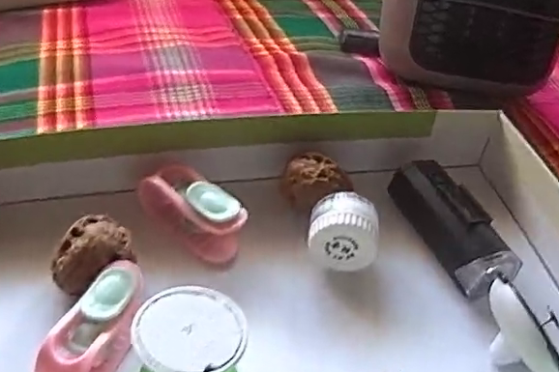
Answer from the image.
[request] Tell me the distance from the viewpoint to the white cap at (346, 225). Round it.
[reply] 22 centimetres from the camera.
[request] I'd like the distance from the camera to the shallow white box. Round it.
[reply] That's 21 centimetres.
